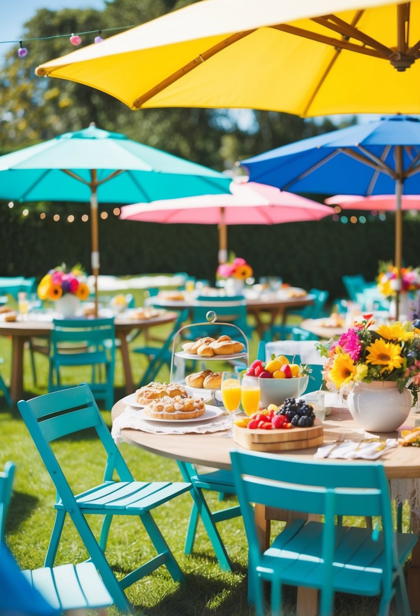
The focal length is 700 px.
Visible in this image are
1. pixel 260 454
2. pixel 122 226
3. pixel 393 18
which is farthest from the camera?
pixel 122 226

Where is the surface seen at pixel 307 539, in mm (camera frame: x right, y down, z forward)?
(363, 861, 2598)

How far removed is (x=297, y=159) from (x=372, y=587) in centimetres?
420

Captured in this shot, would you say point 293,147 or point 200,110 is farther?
point 200,110

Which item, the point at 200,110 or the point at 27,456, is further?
the point at 200,110

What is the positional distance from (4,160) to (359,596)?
4716 mm

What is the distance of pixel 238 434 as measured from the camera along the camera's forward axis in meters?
2.64

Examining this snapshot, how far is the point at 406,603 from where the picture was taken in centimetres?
246

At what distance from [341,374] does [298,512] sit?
0.74 m

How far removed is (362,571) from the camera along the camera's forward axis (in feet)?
7.70

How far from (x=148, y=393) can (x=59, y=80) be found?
2564cm

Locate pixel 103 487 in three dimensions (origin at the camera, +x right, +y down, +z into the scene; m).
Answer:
(-0.50, 0.84, 3.30)

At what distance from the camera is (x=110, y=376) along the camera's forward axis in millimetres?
6469

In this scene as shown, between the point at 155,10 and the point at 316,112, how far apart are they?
21.0m

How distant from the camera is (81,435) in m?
6.00

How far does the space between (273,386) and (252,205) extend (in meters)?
5.28

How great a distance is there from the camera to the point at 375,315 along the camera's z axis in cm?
675

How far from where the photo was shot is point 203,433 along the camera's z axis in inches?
111

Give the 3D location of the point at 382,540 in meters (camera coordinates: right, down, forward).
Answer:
(0.64, 0.87, 2.62)

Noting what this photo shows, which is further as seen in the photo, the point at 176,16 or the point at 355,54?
the point at 355,54

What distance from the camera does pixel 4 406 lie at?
7.02 meters

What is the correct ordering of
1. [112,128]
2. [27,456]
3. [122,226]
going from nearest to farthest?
[27,456], [122,226], [112,128]

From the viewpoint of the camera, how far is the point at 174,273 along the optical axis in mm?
16062
